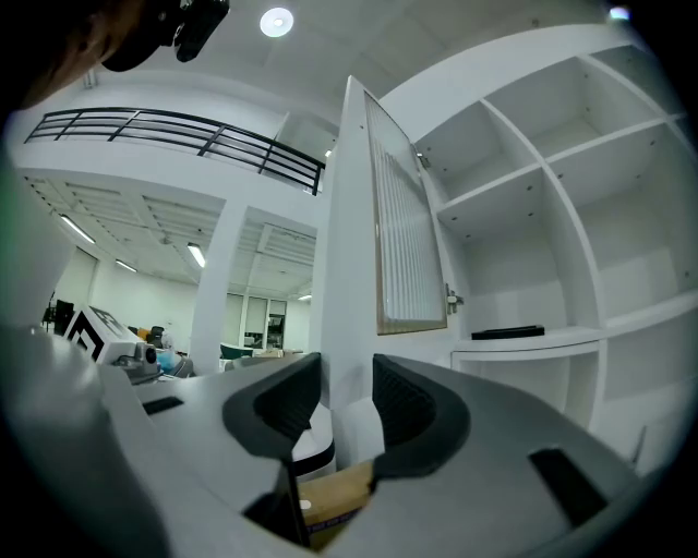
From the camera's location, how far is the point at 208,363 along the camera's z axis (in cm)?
94.7

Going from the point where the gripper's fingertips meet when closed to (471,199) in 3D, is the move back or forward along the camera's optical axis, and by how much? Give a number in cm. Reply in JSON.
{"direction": "forward", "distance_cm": 19.9}

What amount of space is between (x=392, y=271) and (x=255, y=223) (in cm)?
215.5

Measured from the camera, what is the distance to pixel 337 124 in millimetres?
2600

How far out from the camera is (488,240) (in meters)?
0.433

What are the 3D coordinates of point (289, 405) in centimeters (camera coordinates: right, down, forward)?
(-2.7, 5.9, 6.1)

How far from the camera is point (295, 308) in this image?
19.028 ft

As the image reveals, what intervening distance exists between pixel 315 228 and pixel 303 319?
4.784 metres

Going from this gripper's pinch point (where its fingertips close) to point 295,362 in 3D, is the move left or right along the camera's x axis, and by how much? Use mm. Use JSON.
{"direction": "left", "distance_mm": 23}

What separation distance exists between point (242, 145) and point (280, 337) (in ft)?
18.651

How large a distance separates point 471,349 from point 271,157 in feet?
8.967

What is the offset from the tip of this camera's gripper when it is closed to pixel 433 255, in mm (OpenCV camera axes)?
(164, -92, 183)

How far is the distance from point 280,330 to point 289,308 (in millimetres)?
871

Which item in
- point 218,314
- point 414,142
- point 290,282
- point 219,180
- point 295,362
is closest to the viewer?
point 295,362

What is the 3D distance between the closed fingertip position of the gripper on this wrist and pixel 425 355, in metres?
0.136

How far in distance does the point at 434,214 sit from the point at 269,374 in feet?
1.406

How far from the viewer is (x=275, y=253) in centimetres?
268.2

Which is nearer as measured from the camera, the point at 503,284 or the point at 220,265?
the point at 503,284

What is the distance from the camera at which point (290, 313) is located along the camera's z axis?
569.5 centimetres

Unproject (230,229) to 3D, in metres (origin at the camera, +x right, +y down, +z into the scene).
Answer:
(-1.045, -0.413, 1.236)

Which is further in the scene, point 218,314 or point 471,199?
point 218,314

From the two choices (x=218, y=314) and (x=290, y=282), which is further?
(x=290, y=282)

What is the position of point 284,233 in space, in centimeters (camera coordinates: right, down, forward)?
(-92.1, -59.8, 218.5)

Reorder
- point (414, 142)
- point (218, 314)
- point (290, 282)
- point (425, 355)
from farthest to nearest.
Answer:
point (290, 282), point (218, 314), point (414, 142), point (425, 355)

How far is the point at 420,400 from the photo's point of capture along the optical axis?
0.053 metres

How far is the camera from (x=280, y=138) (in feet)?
9.125

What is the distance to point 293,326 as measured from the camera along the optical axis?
564.8 centimetres
